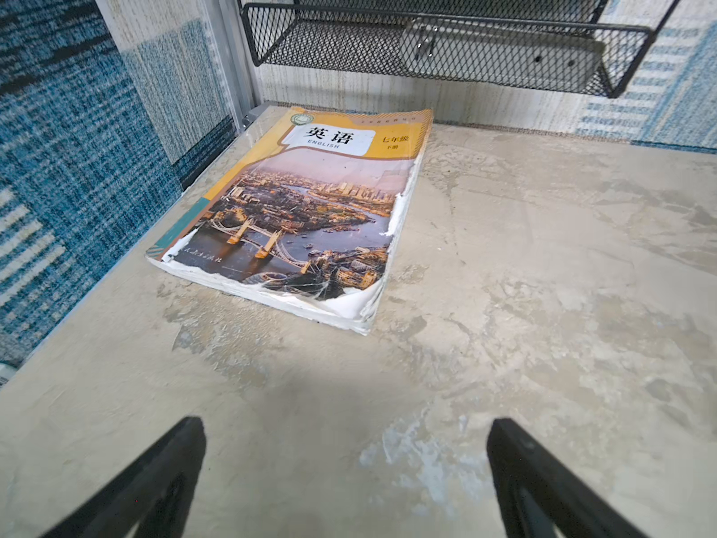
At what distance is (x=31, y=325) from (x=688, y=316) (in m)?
0.479

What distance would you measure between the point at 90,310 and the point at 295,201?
165 mm

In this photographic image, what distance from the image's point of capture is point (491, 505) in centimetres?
14.4

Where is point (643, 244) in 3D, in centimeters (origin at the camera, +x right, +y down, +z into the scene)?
(22.4, -1.9, 24.4)

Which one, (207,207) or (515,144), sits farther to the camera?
(515,144)

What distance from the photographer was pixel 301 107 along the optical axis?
0.370 m

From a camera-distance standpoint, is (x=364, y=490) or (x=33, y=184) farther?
(x=33, y=184)

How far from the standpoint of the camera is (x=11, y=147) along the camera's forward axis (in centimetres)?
20.2

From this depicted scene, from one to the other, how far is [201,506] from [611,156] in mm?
438

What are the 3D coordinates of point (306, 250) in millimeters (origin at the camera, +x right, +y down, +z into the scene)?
(-39, -13, 221)

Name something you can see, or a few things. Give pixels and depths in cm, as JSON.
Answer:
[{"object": "table", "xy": [538, 327], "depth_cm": 20.0}, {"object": "textbook", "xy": [296, 219], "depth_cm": 24.1}]

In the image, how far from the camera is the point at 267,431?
162mm

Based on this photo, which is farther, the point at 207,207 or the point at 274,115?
the point at 274,115

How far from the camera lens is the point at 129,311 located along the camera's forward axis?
208mm

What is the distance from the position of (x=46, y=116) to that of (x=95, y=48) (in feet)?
0.230

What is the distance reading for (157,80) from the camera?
11.84 inches

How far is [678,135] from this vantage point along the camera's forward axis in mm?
343

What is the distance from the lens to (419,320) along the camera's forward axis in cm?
20.3
